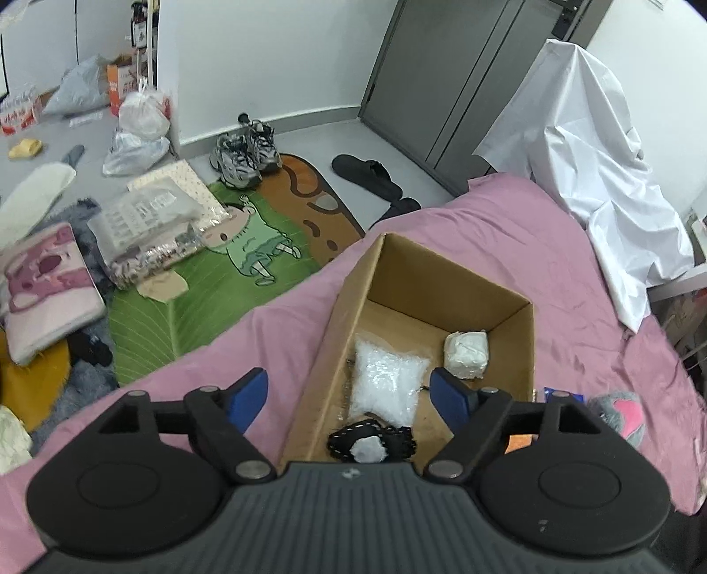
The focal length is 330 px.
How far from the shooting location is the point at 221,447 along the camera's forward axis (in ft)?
0.22

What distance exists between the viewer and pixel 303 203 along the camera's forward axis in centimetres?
102.0

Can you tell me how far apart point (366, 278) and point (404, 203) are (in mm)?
953

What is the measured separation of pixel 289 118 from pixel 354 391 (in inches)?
49.47

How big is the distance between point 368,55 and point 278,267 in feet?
3.46

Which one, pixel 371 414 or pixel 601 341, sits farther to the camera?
pixel 601 341

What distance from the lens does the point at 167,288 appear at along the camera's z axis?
734 mm

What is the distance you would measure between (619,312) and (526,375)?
15.68 inches

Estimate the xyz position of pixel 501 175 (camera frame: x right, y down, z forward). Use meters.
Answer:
(0.309, -0.246, 0.591)

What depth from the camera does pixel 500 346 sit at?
10.98 inches

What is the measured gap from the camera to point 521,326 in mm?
260

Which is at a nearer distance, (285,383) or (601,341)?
(285,383)

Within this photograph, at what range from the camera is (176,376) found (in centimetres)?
24.9

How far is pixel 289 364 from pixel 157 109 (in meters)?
1.03

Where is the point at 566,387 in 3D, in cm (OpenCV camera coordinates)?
(26.6, 11.4, 33.1)

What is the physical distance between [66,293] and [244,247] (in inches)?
19.75

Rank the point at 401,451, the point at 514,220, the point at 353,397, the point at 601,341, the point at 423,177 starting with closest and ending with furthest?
the point at 401,451 < the point at 353,397 < the point at 601,341 < the point at 514,220 < the point at 423,177

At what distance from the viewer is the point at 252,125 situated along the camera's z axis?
1.01 metres

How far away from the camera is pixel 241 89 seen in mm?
950

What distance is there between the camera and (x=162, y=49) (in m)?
0.73

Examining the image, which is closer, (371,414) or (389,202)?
(371,414)

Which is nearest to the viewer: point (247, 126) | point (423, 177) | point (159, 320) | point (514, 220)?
point (514, 220)

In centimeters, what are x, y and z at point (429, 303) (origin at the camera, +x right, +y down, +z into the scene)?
(7.4, 0.7, 30.2)
